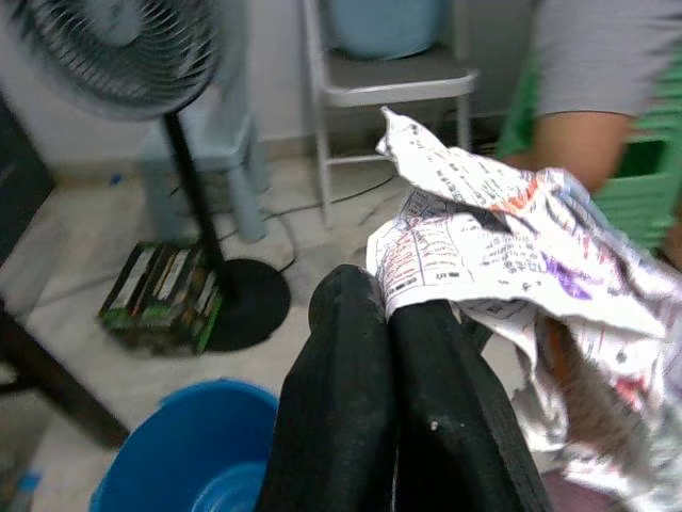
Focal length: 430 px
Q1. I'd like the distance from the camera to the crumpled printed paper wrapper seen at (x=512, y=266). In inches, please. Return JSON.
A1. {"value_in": 3.6}

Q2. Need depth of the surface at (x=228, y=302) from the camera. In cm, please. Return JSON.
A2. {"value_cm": 101.4}

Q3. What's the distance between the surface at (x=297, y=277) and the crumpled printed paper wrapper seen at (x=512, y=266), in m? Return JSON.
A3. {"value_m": 1.019}

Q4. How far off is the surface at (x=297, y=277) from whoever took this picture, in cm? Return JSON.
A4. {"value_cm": 109.8}

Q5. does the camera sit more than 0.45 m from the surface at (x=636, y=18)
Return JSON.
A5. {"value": true}

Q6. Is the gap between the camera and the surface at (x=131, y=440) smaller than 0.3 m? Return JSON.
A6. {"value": false}

